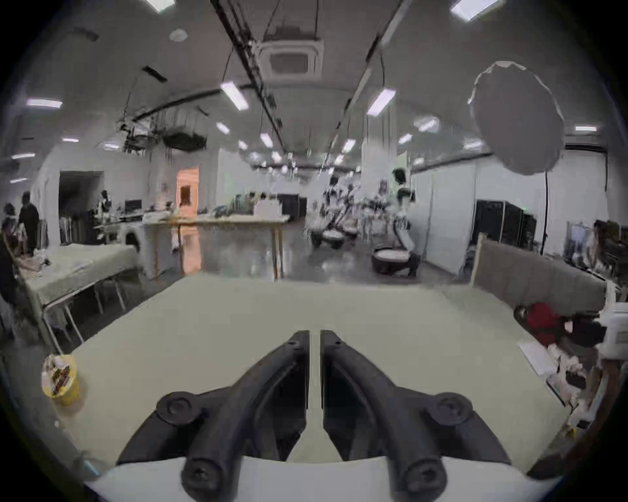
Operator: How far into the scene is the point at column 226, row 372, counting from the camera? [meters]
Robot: 0.420 m
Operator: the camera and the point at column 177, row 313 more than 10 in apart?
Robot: yes
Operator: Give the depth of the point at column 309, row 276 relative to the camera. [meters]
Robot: 2.658 m
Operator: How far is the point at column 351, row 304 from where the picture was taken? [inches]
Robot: 35.8 in
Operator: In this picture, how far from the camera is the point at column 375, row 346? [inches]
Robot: 22.9 in
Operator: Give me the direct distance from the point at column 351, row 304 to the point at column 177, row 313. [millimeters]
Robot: 837 mm
